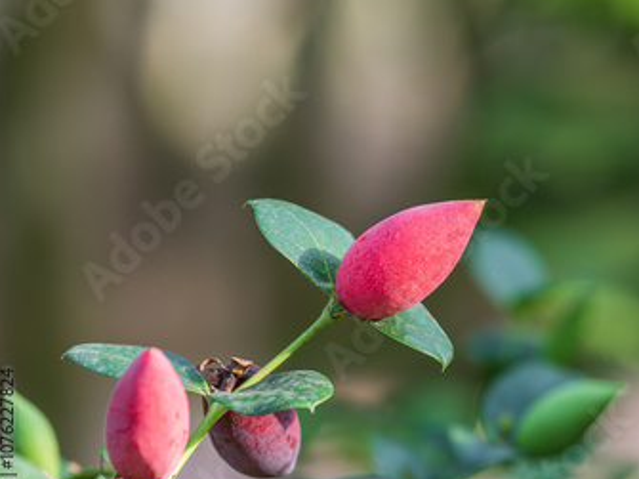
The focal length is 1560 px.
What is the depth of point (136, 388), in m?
0.303
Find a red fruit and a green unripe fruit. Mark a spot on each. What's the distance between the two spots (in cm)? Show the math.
Red fruit: pixel (405, 258), depth ≈ 33.1 cm
Green unripe fruit: pixel (563, 416), depth ≈ 46.1 cm
Gap across the image ≈ 6.2 cm
Depth gap = 46.1 − 33.1 = 13.0 cm
Distance = √(gap across the image² + depth gap²) = √(6.2² + 13.0²) = 14.4 cm
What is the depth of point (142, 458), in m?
0.308
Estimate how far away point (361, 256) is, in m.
0.335
